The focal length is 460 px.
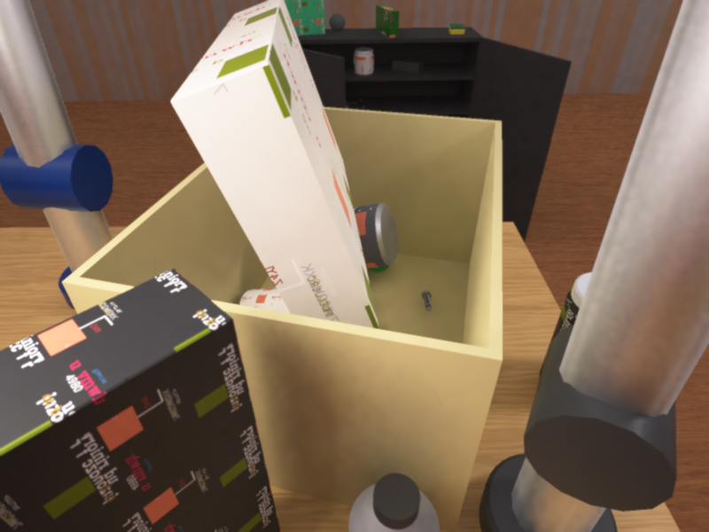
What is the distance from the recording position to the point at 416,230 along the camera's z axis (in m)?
0.69

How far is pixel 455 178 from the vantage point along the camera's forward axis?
627mm

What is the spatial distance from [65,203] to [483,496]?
537mm

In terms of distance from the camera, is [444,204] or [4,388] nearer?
[4,388]

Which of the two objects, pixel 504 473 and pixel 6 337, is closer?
pixel 504 473

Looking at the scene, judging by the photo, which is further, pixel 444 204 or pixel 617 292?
pixel 444 204

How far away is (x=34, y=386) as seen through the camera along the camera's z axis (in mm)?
185

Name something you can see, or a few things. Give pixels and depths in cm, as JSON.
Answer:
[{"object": "box", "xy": [279, 164], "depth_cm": 26.7}]

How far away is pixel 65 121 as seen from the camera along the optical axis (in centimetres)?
51.9

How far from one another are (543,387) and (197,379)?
21.3 cm

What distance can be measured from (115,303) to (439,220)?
0.51m

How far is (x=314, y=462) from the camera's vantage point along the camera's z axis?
1.270ft

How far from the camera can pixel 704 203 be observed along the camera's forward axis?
18.2cm

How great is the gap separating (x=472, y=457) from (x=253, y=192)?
236 millimetres

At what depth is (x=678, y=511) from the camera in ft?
3.63

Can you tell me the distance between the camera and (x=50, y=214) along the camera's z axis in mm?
555

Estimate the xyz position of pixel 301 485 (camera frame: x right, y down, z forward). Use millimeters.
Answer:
(-47, 197, 417)

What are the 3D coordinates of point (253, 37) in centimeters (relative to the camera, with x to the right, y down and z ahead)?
(-7.0, -15.7, 31.9)
